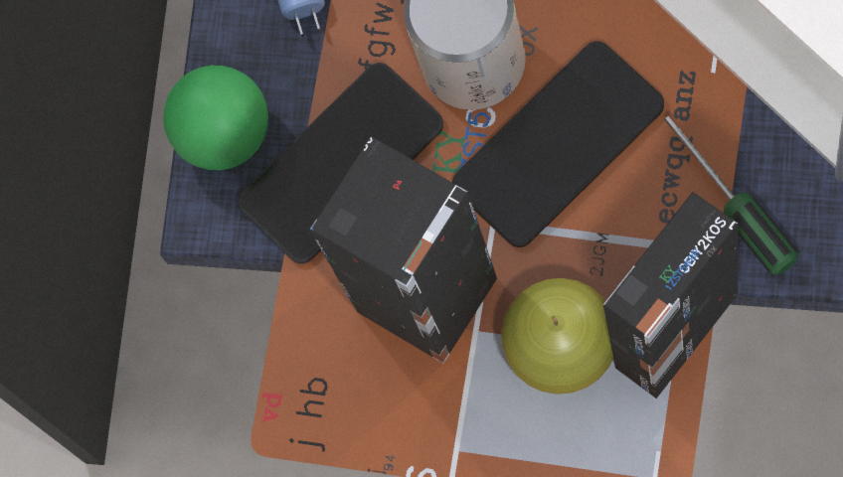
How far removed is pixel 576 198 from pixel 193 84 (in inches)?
10.88

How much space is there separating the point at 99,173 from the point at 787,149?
98.6 centimetres

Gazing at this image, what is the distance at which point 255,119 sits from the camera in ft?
5.898

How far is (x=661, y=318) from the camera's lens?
1596mm

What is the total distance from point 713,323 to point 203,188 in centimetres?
37.3

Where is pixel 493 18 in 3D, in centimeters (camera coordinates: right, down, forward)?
(4.8, -14.7, 173.7)

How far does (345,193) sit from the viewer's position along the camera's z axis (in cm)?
160.6

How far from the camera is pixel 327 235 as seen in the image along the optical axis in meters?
1.600

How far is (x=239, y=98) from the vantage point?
179.0 cm

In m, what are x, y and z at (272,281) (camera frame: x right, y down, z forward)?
(-0.156, 0.045, 2.735)

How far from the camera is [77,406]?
2.580m

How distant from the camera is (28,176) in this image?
236.0 cm

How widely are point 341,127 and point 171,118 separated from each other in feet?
0.402

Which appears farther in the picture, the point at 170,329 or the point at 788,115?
the point at 170,329

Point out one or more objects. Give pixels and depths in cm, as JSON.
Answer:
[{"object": "phone", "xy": [332, 152], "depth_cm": 183.2}]

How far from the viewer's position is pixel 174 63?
281.4 centimetres

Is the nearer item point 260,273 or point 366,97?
point 366,97

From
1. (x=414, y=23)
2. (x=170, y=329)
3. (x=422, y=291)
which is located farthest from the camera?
(x=170, y=329)
